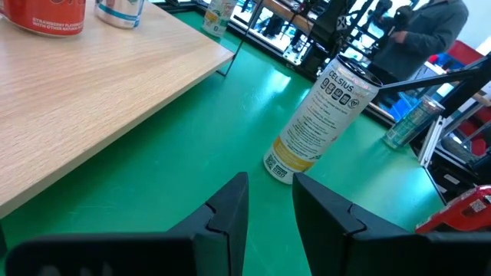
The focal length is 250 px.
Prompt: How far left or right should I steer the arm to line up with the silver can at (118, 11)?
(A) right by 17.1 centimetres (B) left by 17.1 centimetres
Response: B

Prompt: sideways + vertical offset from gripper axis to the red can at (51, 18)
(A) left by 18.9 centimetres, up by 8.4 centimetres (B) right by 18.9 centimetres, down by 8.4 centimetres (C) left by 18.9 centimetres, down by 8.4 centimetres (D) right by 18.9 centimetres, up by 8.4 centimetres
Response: A

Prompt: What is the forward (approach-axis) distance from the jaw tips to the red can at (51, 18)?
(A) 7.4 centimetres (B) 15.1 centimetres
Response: B

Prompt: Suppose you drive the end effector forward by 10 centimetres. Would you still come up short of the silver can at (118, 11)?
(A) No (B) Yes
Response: B

